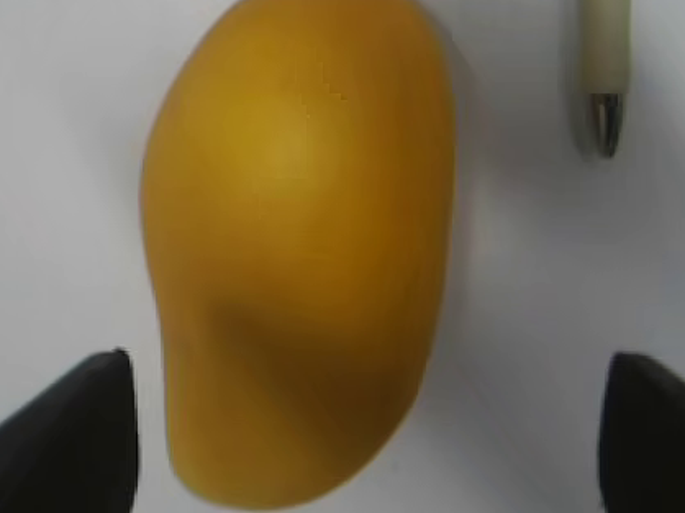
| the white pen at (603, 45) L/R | right |
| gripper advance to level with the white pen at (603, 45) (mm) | 91 |
